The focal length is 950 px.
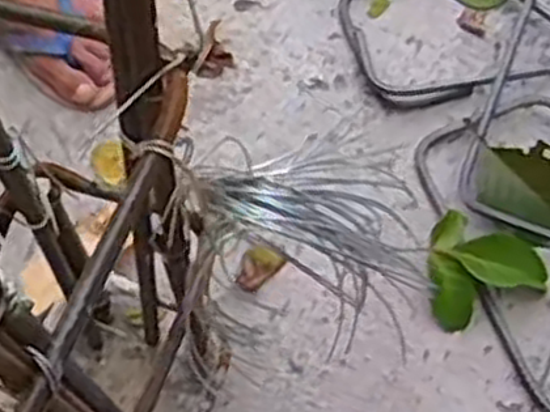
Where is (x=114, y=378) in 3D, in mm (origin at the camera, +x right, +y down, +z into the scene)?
(-142, 153, 838)

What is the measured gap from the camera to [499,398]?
826 mm

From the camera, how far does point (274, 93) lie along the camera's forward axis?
3.129ft

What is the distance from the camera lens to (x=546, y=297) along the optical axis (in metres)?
0.863

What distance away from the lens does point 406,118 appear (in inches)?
36.74

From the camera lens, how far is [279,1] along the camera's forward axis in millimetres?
996

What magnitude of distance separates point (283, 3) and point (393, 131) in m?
0.189

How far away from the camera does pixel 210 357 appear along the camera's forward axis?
815 millimetres

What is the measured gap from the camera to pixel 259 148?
93.4 centimetres

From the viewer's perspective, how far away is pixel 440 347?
850 mm

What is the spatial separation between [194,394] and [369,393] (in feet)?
0.502

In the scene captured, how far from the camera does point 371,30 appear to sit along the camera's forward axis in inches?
38.37

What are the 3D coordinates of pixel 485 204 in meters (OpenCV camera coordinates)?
(0.195, -0.001, 0.878)

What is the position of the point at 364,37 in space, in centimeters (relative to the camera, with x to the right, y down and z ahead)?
(9.2, -17.4, 97.1)

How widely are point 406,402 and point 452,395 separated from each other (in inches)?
1.60
